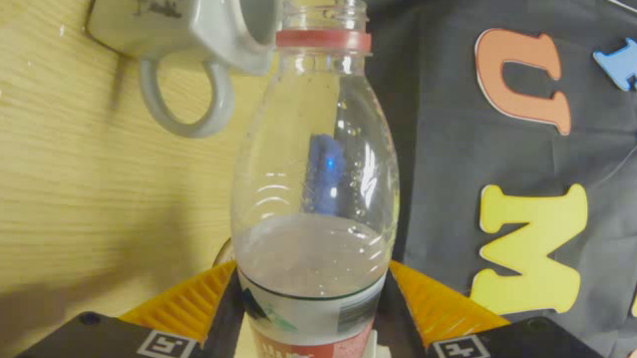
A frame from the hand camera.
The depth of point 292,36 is 90 millimetres.
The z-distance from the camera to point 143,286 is 166 millimetres.
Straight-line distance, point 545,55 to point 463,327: 975 millimetres.
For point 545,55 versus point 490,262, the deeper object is point 545,55.
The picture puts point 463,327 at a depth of 87 millimetres.
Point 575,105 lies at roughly 664 millimetres from the camera.
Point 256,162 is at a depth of 99 millimetres.
